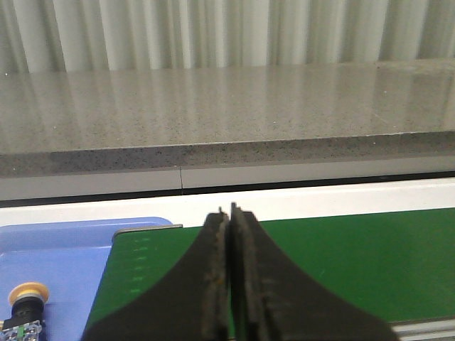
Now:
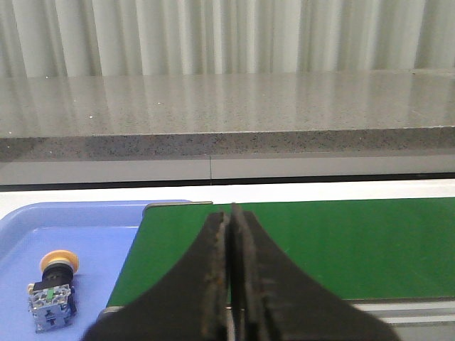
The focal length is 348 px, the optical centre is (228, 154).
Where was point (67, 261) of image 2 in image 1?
[37, 293]
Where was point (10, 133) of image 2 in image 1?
out of view
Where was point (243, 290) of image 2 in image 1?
on the gripper
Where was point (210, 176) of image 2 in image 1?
[181, 185]
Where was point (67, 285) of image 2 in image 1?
[37, 322]
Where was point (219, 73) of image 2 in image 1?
[188, 67]
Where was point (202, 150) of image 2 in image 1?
[172, 161]
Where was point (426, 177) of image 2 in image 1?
[388, 180]
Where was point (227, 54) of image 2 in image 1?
[196, 48]
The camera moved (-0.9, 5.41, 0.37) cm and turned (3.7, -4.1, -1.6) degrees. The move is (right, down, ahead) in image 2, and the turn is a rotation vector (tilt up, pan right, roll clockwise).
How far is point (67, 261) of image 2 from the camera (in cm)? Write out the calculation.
Match in image 1: (37, 293)
Lens distortion: small
Corrected for the turn = (37, 293) rotated by (-3.7, 4.1, 1.6) degrees = (60, 309)
Shift in y = 309 - 261 = 48 px
Pixels from centre = 309 - 154 = 155 px
Depth = (focal length * move down - pixels from centre * move ahead) / shift = (348 * 5.41 - 155 * 0.37) / 48 = (1882.68 - 57.35) / 48 = 1825.33 / 48 = 38.0 cm
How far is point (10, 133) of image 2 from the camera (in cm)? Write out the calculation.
Match in image 1: out of view, so can't triangulate
Depth: about 58.2 cm
